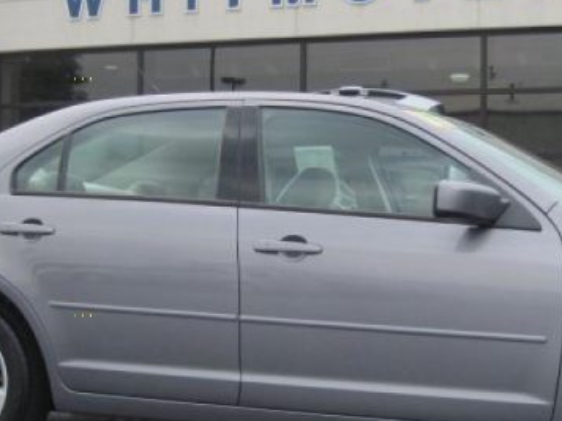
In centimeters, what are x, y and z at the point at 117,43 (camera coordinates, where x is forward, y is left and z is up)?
(1770, 240, 248)

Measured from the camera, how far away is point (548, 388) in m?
4.15

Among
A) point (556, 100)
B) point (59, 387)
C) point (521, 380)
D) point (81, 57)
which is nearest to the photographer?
point (521, 380)

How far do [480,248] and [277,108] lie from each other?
114 centimetres

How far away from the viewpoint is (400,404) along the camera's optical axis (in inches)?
170

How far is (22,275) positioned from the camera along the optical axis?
5003mm

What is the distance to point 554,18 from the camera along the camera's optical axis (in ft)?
50.2

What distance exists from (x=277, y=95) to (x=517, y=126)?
36.8ft

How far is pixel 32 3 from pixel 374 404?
49.3ft

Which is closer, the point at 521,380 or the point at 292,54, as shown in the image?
the point at 521,380

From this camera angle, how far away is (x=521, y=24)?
609 inches

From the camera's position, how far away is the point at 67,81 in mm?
18333

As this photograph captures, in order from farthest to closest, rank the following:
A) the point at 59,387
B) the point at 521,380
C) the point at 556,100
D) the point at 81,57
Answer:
the point at 81,57
the point at 556,100
the point at 59,387
the point at 521,380

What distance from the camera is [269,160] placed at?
4827 mm

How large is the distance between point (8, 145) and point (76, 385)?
1.15m

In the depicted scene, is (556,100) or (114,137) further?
(556,100)

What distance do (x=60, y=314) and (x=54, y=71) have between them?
1400cm

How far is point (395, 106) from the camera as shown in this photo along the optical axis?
191 inches

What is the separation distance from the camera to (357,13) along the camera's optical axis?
1627cm

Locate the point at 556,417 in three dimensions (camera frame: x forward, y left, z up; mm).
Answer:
(4153, -995, -749)

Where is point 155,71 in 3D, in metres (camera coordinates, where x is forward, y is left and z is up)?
(17.72, 1.85, 2.06)

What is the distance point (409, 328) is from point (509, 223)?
0.54m
